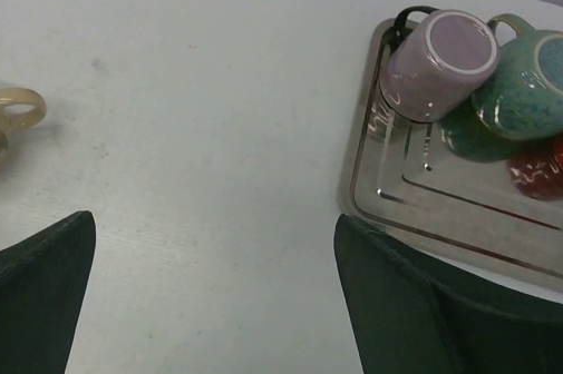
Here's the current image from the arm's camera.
Once the photo is flipped left to right, which side of the frame holds the teal mug @ (531, 99), right or left?

left

Which image direction, left or right, takes a centred tool away from the mauve mug @ (449, 55)?

left

Which way should the gripper move sideways to back away from the teal mug @ (531, 99), left or right, from the camera's view?

left

